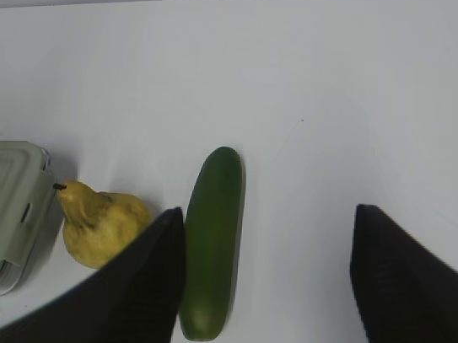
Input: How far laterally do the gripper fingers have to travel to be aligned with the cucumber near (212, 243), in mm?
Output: left 43 mm
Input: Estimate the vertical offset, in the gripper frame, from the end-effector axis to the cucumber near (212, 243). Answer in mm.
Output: down 139 mm
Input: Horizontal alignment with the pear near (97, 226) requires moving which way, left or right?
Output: left
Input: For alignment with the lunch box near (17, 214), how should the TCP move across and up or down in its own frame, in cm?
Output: left 20.6 cm, down 12.2 cm
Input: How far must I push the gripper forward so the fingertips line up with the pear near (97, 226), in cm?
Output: 18.2 cm
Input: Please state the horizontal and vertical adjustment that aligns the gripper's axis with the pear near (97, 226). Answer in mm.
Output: left 133 mm, down 122 mm
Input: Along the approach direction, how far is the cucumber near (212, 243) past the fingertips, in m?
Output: 0.178 m
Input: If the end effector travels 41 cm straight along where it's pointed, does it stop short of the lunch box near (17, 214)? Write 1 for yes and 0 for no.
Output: 0
